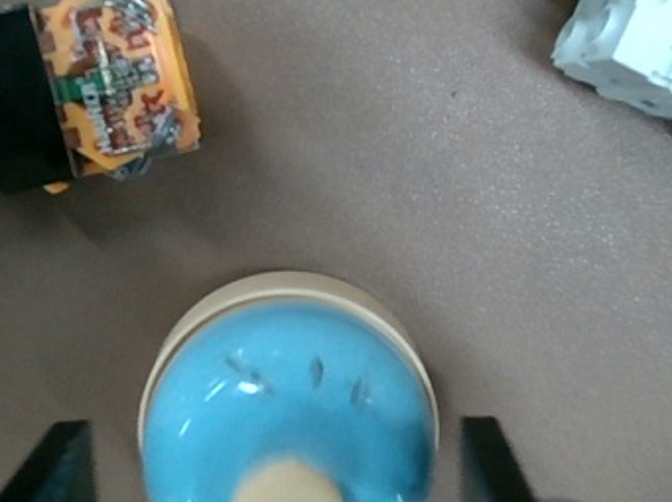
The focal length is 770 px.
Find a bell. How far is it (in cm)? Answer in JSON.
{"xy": [286, 461], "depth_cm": 13.1}
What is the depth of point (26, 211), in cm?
16.5
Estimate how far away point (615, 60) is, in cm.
13.3
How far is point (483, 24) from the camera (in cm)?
16.5
